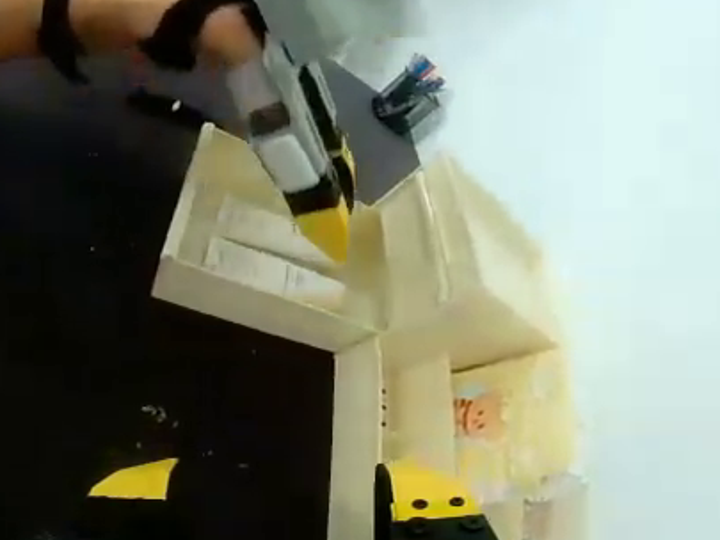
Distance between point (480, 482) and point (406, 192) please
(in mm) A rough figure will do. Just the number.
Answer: 254
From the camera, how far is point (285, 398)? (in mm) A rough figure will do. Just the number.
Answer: 263
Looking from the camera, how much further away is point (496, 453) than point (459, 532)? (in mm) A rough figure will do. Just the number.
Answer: 209
